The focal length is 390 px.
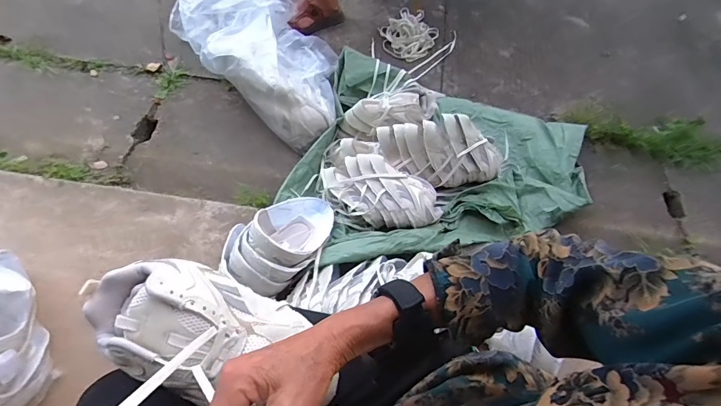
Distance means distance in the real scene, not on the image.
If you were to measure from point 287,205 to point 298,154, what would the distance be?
0.692 ft

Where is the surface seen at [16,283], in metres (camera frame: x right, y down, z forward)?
(-0.633, 0.148, 0.710)

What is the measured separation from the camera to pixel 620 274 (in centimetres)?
25.2

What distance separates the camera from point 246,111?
109.5 cm

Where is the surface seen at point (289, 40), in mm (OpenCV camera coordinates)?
(-200, -458, 1086)

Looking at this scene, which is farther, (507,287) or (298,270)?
(298,270)

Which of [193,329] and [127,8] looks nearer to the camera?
[193,329]

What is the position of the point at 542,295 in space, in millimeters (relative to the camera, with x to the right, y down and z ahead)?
(144, 74, 307)

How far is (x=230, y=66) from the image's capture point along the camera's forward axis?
1011 mm

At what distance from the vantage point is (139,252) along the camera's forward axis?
2.870 feet

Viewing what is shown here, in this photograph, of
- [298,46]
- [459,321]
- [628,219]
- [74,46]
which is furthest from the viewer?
[74,46]

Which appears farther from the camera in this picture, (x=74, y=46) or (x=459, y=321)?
(x=74, y=46)

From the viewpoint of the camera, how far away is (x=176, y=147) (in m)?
1.056

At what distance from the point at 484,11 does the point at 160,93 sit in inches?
38.06

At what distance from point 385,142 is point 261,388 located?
70.3cm

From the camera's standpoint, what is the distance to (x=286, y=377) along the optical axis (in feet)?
0.846

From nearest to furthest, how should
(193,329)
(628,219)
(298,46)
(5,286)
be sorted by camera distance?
(193,329), (5,286), (628,219), (298,46)

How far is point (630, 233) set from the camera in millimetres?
821

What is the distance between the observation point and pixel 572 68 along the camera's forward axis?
1.021m

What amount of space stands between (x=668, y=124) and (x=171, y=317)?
0.901 meters

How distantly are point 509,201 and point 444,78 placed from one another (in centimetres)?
40.5

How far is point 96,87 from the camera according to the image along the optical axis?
1141 millimetres

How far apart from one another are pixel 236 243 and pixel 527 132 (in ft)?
2.219
